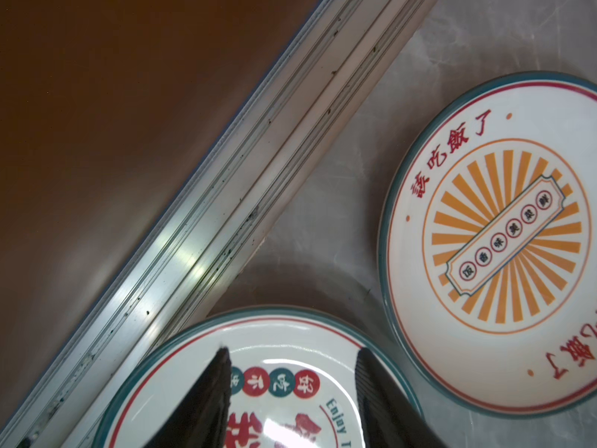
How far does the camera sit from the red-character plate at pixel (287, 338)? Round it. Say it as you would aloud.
six inches
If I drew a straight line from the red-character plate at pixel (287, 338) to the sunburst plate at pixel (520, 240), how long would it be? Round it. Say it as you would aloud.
seven inches
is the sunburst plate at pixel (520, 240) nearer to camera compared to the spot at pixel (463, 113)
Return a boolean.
false
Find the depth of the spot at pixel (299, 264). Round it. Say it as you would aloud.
six inches
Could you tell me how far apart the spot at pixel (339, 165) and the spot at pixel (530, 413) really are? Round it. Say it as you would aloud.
seven inches
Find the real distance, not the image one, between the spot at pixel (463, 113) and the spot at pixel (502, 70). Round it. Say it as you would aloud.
two inches
